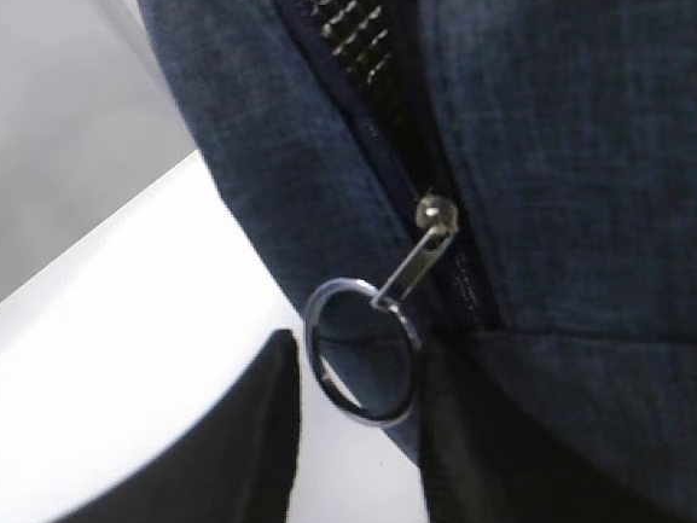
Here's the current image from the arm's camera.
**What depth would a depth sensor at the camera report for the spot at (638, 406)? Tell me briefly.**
The depth is 10.2 centimetres.

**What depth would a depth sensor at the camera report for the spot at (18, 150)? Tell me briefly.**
The depth is 75.4 centimetres.

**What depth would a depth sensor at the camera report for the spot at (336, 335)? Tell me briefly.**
The depth is 13.0 centimetres.

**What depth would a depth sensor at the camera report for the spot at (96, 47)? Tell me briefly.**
The depth is 78.6 centimetres.

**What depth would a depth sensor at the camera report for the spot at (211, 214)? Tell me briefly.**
The depth is 50.9 centimetres.

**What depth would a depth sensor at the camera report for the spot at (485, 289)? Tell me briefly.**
The depth is 10.5 centimetres.

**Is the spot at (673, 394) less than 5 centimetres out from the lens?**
No.

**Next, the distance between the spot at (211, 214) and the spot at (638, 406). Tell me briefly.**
Close to 44.4 centimetres.

